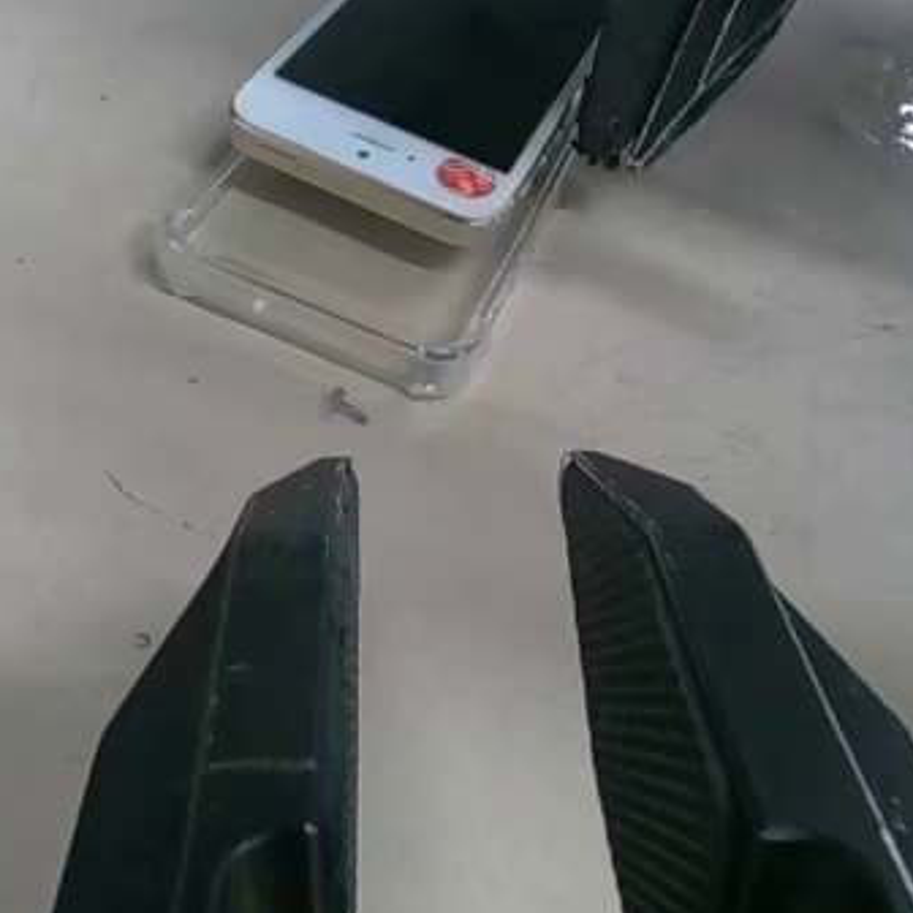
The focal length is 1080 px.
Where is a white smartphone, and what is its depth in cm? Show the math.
Pixel: (425, 88)
Edge pixels: (331, 2), (569, 109)
Apparent span = sqrt((569 - 331)^2 + (109 - 2)^2) = 261 px
Real span ≈ 5.5 cm
Distance from the camera = focal length * real span / apparent span = 1080 * 5.5 / 261 = 22.8 cm
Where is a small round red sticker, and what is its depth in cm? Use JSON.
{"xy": [460, 175], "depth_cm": 19.5}
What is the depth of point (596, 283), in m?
0.205
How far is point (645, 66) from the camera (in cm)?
19.8
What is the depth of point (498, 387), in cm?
18.6
